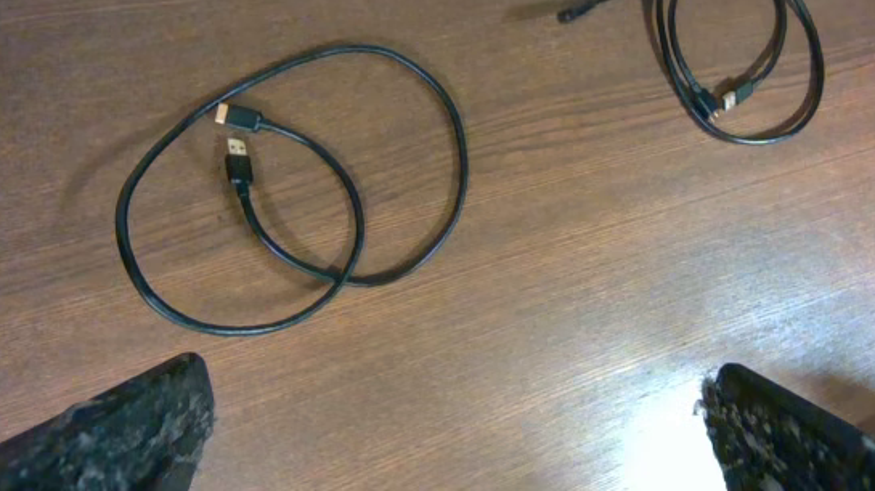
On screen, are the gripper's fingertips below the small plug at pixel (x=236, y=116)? Yes.
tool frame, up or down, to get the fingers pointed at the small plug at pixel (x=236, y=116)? It's down.
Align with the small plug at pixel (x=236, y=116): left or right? Hmm, left.
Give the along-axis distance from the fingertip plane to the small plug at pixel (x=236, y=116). That'd be 26.2 cm.
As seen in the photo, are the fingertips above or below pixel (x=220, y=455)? The fingertips appear above pixel (x=220, y=455) in the photo.
